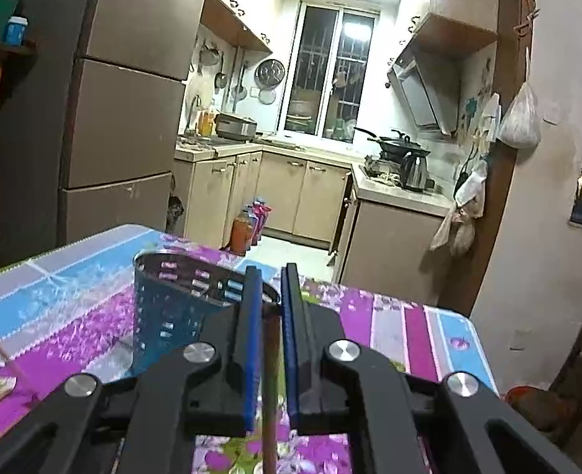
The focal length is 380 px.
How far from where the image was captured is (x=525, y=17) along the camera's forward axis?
1.14 m

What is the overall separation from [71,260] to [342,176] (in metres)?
2.70

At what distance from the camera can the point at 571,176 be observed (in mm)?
1287

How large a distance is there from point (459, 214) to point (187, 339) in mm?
1403

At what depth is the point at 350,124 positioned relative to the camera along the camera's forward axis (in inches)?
139.28

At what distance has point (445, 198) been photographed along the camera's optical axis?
201.3cm

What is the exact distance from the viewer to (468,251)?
152.9cm

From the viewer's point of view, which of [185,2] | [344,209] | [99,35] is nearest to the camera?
[99,35]

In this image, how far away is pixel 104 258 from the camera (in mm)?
649

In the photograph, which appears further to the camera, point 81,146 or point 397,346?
point 81,146

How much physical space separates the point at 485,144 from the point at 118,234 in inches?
54.95

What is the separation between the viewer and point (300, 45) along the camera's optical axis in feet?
11.09

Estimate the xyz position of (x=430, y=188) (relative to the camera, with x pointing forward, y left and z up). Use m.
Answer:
(2.361, -0.915, 0.299)

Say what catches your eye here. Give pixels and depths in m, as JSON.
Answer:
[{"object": "holder", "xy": [171, 310], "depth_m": 0.345}]

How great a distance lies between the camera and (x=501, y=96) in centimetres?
137.2

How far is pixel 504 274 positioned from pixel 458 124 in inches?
42.68

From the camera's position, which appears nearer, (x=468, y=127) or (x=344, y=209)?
(x=468, y=127)

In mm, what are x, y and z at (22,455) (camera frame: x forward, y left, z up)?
(48, 48, -43)
